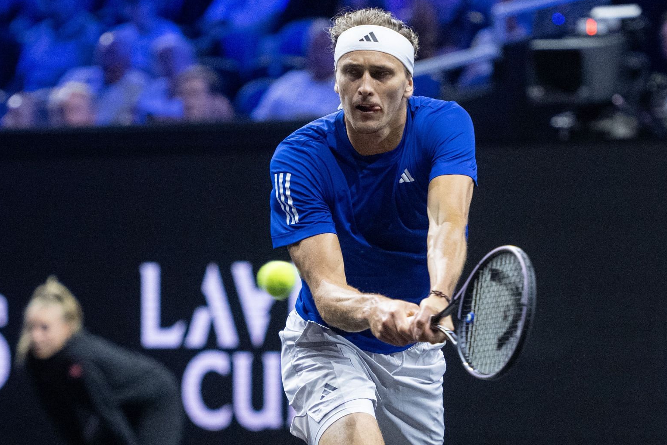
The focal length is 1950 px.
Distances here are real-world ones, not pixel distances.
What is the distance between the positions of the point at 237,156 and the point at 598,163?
1.69 m

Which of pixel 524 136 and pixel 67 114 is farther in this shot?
pixel 67 114

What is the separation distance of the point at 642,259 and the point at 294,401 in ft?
8.94

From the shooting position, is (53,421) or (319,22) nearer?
(53,421)

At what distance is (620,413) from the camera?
338 inches

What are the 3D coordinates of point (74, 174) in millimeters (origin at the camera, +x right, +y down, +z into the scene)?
(-1223, -225, 9234)

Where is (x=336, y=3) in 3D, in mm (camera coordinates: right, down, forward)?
(20, -1543, 13783)

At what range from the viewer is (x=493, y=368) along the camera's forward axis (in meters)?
5.15

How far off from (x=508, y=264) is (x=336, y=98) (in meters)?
5.98

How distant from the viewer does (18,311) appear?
9.35 m

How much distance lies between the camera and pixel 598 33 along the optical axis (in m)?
9.58

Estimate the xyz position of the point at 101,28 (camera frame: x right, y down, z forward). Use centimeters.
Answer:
(-186, -155, 1565)

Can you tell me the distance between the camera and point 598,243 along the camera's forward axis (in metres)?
8.64

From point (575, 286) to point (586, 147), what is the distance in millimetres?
620

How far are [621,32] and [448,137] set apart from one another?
3498 mm

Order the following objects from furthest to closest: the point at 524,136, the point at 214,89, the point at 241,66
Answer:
the point at 241,66 > the point at 214,89 > the point at 524,136

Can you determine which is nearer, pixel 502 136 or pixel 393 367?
pixel 393 367

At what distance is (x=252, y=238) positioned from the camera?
907 centimetres

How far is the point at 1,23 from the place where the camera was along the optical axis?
53.5ft

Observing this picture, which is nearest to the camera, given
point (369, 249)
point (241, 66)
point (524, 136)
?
point (369, 249)

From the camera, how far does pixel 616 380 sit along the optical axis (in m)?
8.58

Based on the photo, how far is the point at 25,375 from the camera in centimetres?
935

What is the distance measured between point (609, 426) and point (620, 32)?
2.06 m
